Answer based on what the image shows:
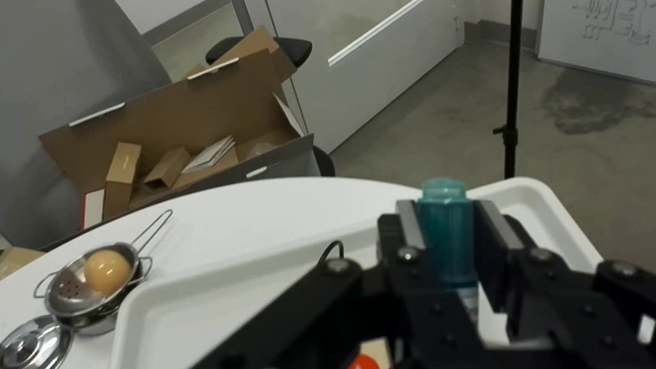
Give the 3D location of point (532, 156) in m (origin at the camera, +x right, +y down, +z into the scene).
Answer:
(0.726, -0.098, 1.650)

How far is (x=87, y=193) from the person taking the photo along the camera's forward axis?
92.2 cm

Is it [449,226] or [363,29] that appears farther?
[363,29]

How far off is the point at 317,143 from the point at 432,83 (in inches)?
26.40

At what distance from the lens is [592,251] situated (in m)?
0.438

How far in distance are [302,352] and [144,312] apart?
457mm

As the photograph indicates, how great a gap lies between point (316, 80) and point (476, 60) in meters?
0.895

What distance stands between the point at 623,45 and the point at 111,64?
177.6 centimetres

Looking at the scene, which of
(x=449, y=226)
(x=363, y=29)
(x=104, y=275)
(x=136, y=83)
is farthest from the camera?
(x=363, y=29)

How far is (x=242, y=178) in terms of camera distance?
31.09 inches

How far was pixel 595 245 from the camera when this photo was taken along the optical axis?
4.362 feet

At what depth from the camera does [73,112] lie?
904mm

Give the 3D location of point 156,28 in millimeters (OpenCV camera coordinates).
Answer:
(-976, -892, 2770)

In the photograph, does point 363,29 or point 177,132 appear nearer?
point 177,132

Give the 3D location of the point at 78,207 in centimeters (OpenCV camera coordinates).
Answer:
(-46.5, 4.3, 91.9)

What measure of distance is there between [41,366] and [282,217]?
287 millimetres

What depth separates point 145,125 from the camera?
89.5 cm

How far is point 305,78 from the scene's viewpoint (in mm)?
1587

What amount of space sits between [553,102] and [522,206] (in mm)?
1535

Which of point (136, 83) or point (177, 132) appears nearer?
point (177, 132)

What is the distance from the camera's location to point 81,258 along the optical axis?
0.548 metres

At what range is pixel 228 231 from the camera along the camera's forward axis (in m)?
0.592

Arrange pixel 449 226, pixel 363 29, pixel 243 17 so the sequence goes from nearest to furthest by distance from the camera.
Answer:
1. pixel 449 226
2. pixel 243 17
3. pixel 363 29
